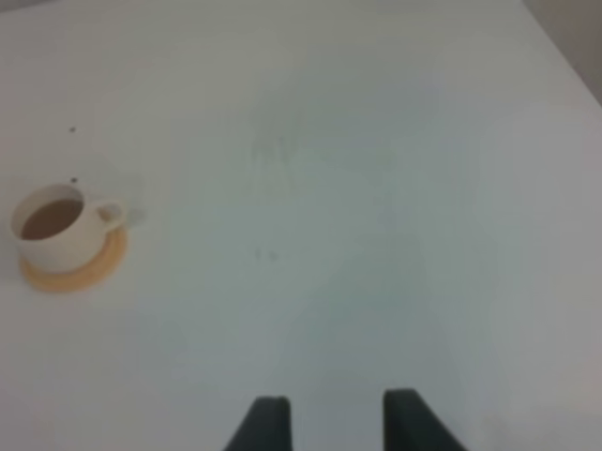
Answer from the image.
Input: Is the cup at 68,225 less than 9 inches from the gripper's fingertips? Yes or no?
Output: no
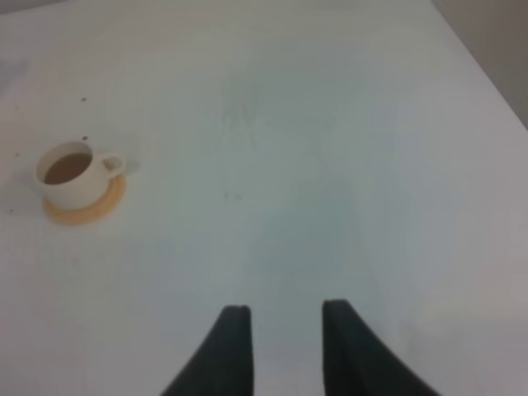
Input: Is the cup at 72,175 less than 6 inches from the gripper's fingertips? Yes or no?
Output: no
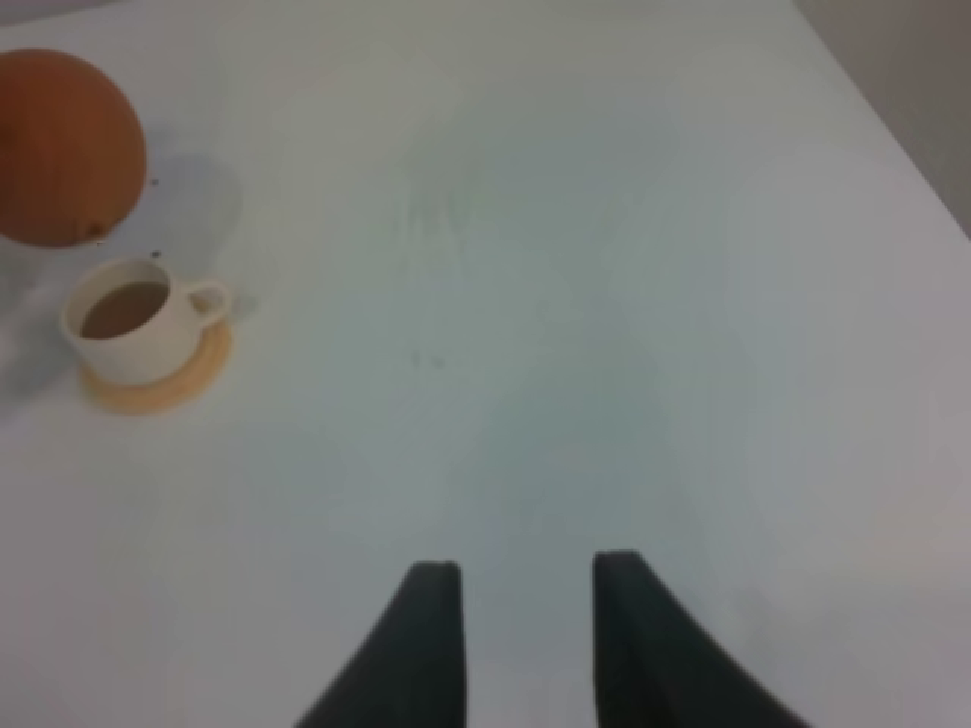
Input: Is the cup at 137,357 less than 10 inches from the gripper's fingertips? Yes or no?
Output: no
